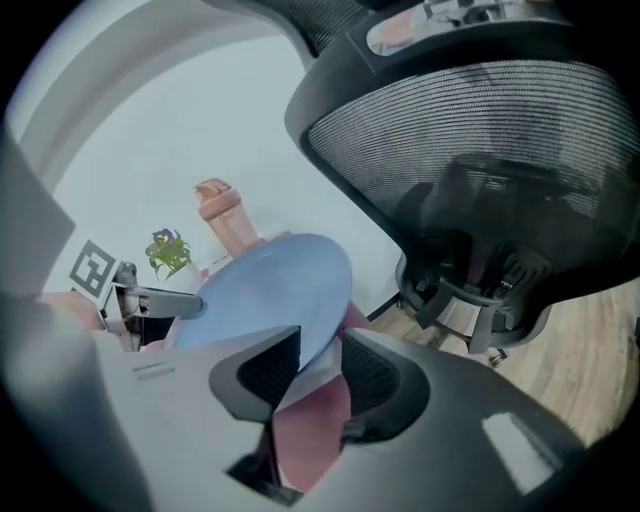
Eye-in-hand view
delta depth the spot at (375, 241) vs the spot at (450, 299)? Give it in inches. About 14 in further away.
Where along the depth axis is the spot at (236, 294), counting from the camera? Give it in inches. Depth: 7 in.
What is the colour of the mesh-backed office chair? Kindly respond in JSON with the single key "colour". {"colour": "black"}
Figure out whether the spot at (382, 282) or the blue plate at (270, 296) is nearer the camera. Looks like the blue plate at (270, 296).
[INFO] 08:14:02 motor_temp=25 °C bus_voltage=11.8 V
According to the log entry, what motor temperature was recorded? 25 °C
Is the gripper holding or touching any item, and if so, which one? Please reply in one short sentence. The gripper's jaws appear to be at the edge of the round blue plate, although it is not clear whether they are gripping it.
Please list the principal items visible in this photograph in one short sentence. The photograph shows a mesh-backed office chair, a round plate, a bottle, a small potted plant and parts of a gripper.
